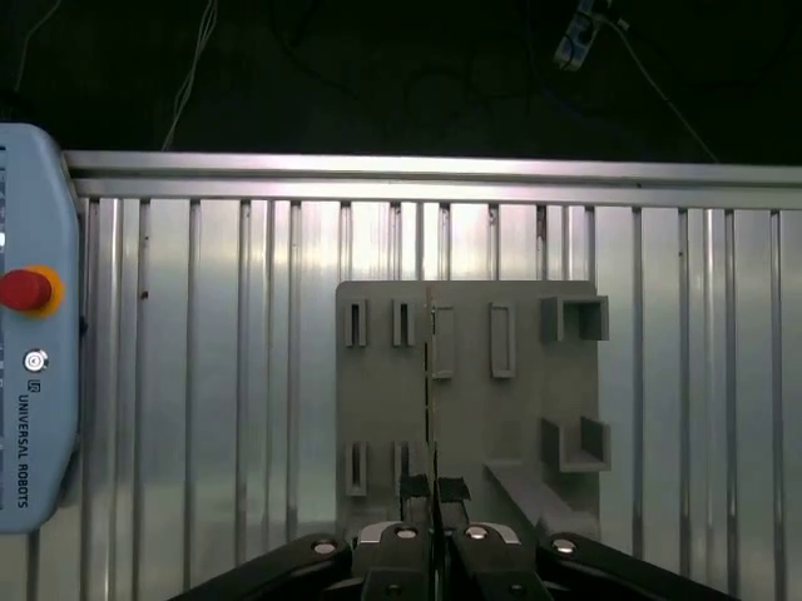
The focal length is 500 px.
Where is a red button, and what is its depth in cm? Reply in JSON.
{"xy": [26, 291], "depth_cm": 33.4}
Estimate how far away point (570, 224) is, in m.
0.404
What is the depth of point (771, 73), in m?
1.281
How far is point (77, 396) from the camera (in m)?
0.359
